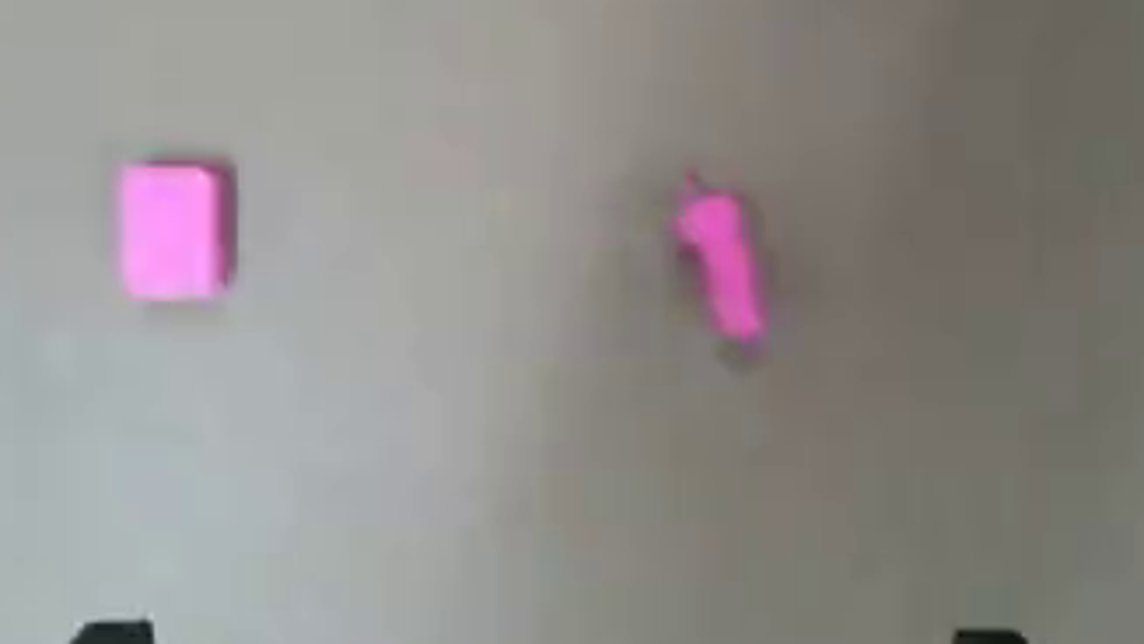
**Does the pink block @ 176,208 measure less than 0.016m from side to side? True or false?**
false

